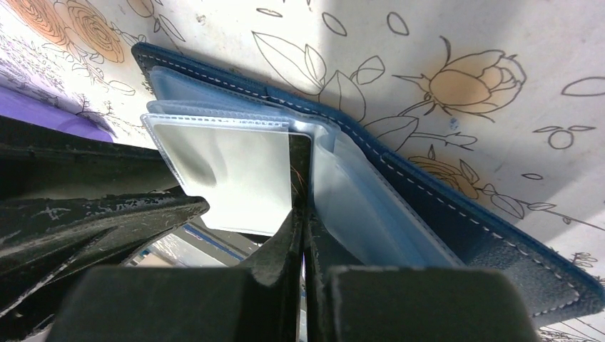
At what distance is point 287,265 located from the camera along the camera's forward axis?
7.8 centimetres

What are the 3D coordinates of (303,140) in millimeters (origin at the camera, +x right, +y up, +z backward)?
(-1, 12, -103)

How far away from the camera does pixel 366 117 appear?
0.304ft

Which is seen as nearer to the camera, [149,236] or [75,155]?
[75,155]

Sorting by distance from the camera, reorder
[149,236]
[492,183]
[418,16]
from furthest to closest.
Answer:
[149,236] → [492,183] → [418,16]

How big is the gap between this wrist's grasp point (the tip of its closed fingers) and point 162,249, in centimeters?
45.2

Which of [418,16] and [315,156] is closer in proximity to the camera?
[418,16]

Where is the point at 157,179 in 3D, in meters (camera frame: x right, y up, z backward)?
(-0.065, -0.002, -0.136)

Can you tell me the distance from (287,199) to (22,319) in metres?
0.107

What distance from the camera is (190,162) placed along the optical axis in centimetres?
12.2

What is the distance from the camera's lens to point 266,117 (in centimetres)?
10.0

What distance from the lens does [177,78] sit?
11.0 centimetres

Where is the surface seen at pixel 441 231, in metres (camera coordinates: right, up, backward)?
(0.041, -0.017, -0.093)

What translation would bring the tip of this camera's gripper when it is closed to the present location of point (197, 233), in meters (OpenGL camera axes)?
(-0.104, -0.039, -0.152)

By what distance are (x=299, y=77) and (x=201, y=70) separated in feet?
0.122

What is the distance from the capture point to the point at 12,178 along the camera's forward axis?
98 millimetres

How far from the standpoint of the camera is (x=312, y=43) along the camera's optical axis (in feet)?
0.271

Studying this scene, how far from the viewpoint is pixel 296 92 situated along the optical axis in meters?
0.099

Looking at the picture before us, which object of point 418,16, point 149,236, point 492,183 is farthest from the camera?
point 149,236

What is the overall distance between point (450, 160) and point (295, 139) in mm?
48

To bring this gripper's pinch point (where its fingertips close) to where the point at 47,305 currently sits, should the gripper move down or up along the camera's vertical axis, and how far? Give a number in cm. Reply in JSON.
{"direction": "down", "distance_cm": 3.2}

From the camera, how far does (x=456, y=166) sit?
90 millimetres

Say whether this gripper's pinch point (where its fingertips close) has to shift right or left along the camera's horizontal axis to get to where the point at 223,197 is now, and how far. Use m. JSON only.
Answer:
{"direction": "left", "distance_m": 0.037}

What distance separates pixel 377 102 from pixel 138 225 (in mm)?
95

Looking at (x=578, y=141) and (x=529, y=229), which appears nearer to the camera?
(x=578, y=141)

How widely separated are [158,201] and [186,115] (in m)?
0.035

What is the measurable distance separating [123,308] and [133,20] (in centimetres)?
11.5
